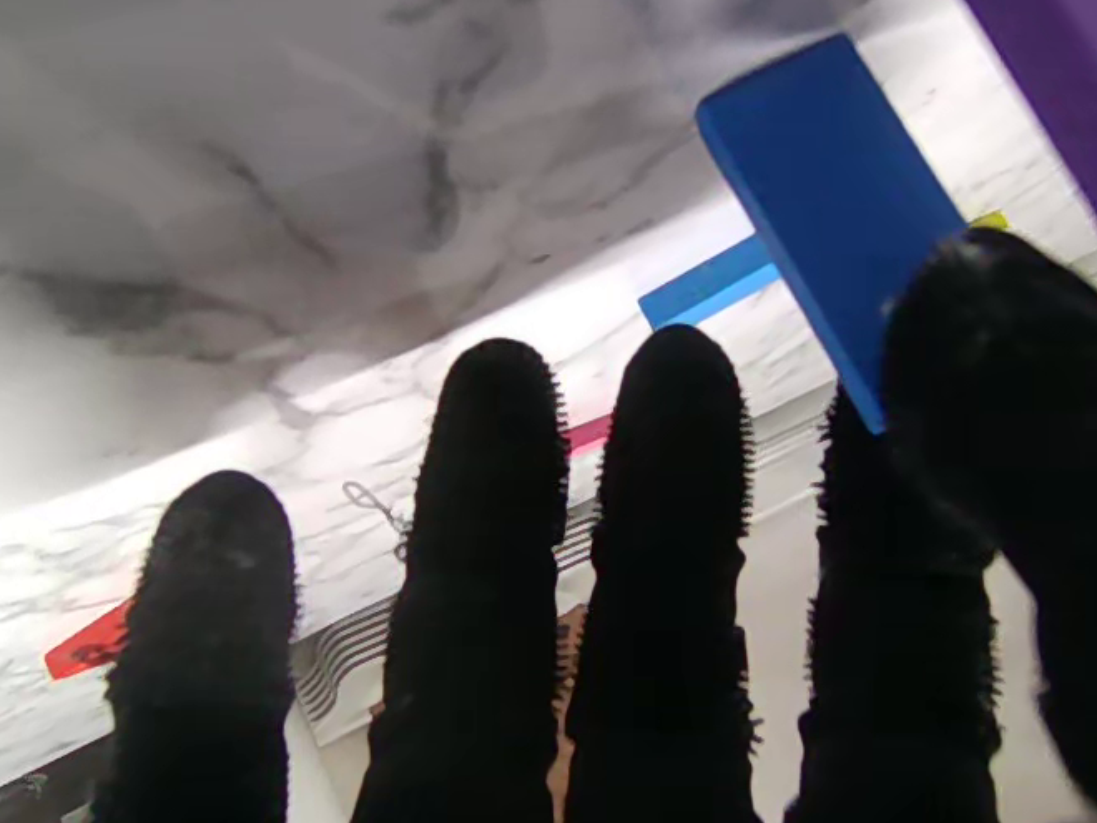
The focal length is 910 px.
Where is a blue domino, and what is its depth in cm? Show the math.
Pixel: (833, 200)
Opposite edges: (778, 272), (936, 177)
Size in the image = √((936 − 778)² + (272 − 177)²) = 184 px
True size ≈ 1.9 cm
Distance = focal length × true size / size in the image = 910 × 1.9 / 184 = 9.4 cm
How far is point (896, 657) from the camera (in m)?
0.105
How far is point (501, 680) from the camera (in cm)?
9.1
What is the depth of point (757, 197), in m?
0.094
